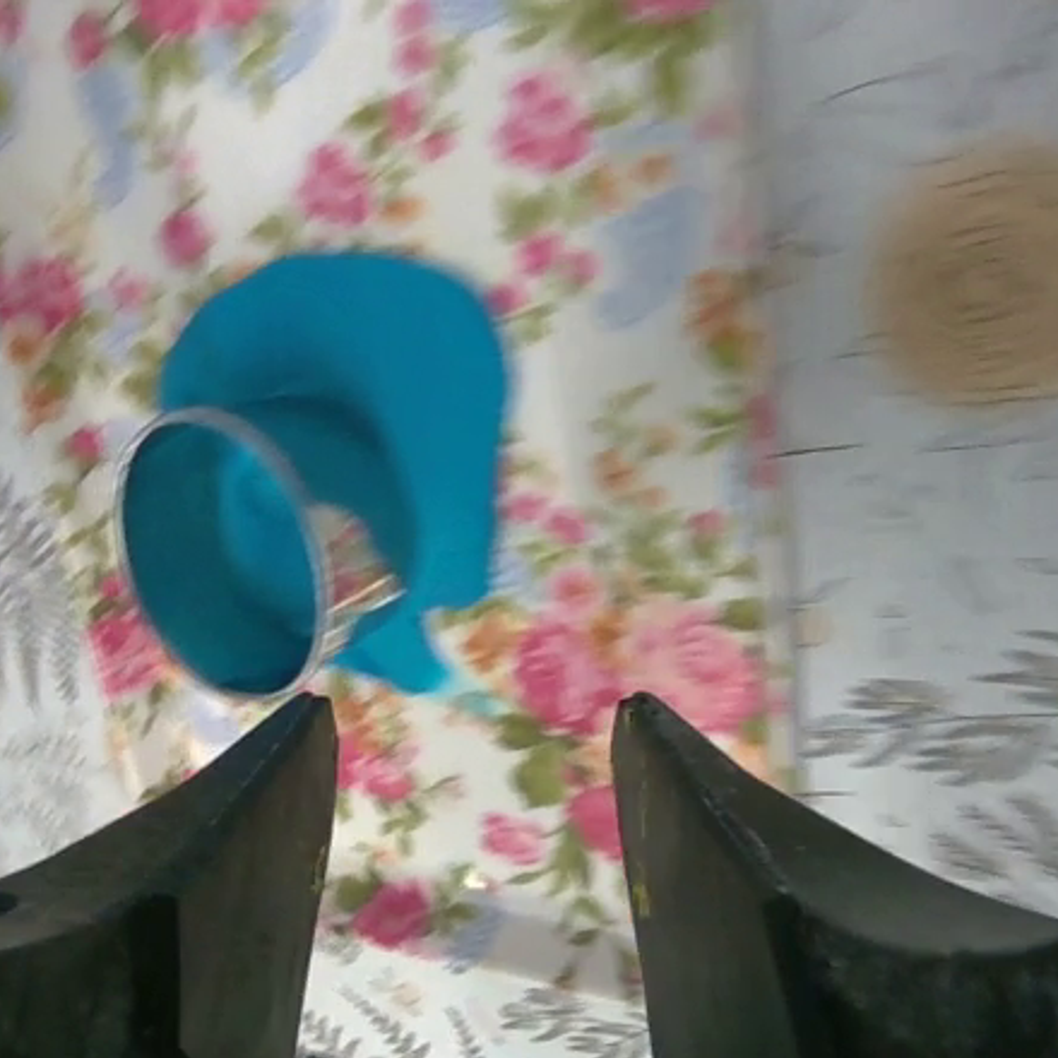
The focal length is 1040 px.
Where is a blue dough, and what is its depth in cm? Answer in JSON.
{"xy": [345, 347], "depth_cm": 24.8}
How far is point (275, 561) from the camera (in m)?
0.285
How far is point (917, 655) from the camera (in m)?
0.214
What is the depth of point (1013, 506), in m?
0.196
